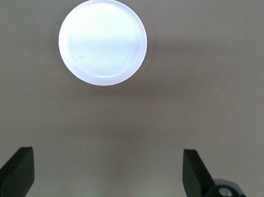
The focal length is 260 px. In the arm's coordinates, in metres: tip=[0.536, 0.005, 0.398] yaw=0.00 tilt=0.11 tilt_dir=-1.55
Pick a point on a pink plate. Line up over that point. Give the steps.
Pink plate: pixel (102, 42)
Where the gripper would land: (120, 50)
Offset right in the image ≈ -0.038 m
Offset up in the image ≈ 0.018 m
Image right, in the arm's axes = (cos(yaw), sin(yaw)) = (cos(0.00), sin(0.00)) = (1.000, 0.000)
Image up, in the arm's axes = (-sin(yaw), cos(yaw)) = (0.000, 1.000)
Move = offset right × image right + offset up × image up = -0.038 × (1.000, 0.000) + 0.018 × (0.000, 1.000) = (-0.038, 0.018) m
Goal = tip + move = (0.536, 0.005) + (-0.038, 0.018) = (0.498, 0.023) m
Distance to move = √((-0.038)² + 0.018²) = 0.042 m
Lined up already (within 0.02 m)? 0.042 ≥ 0.02, so no
